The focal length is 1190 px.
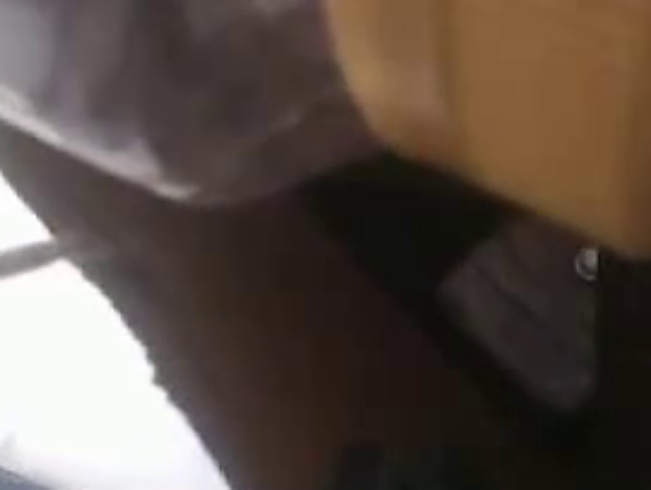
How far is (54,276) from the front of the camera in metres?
0.418

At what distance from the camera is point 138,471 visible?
1.297 feet

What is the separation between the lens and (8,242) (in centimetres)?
42.6

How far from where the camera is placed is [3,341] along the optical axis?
418 millimetres

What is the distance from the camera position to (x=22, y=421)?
410mm
